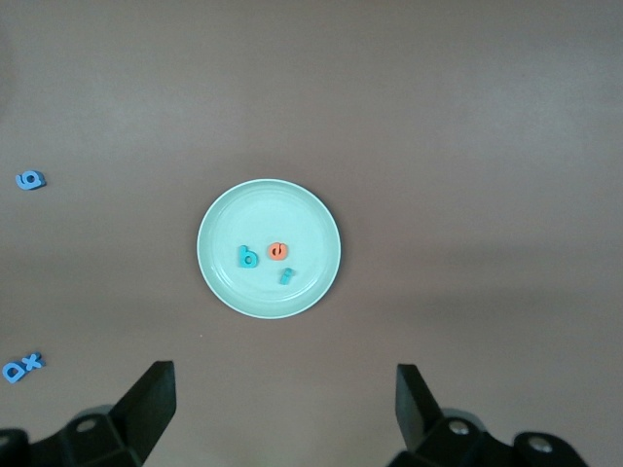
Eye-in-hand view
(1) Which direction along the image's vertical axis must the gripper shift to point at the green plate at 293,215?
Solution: up
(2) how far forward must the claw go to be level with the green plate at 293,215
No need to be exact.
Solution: 37 cm
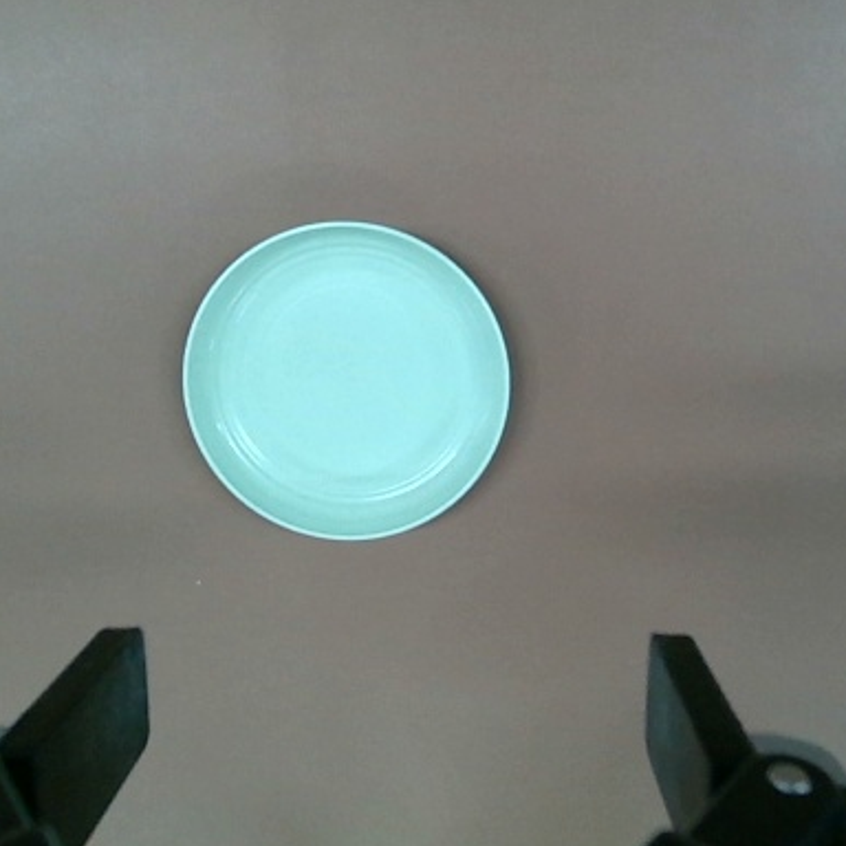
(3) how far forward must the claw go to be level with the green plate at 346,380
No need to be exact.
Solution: 37 cm
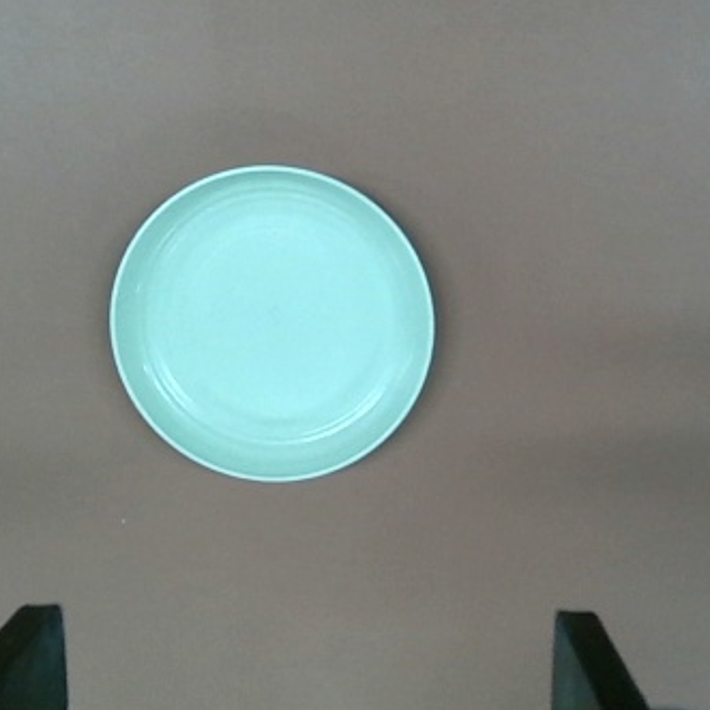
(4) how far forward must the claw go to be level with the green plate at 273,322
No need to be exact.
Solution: 37 cm
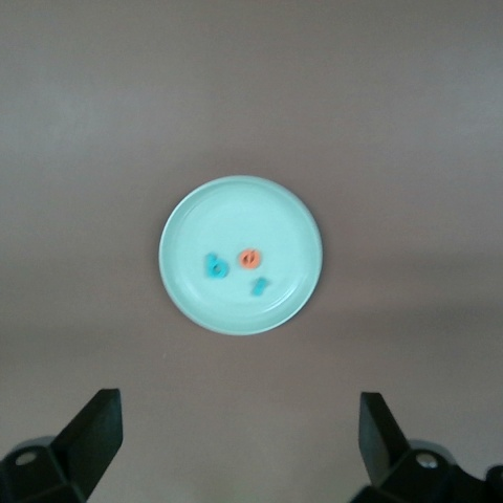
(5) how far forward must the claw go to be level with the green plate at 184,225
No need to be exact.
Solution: 35 cm
